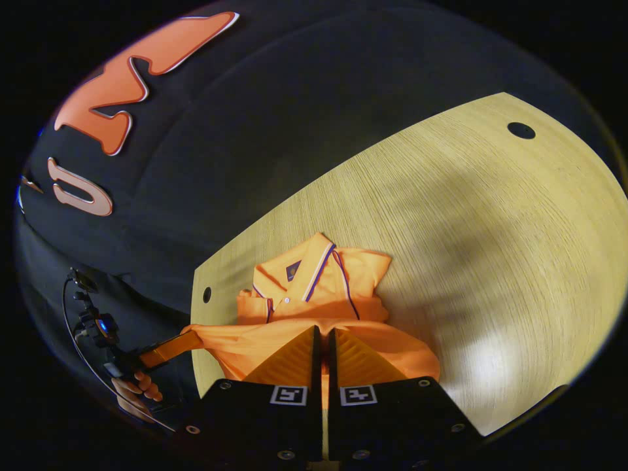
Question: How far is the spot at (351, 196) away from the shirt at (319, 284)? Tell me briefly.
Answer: About 173 mm.

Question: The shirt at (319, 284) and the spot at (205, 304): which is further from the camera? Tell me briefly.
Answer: The spot at (205, 304) is the more distant one.

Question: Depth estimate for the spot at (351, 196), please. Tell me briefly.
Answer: The depth is 346 mm.

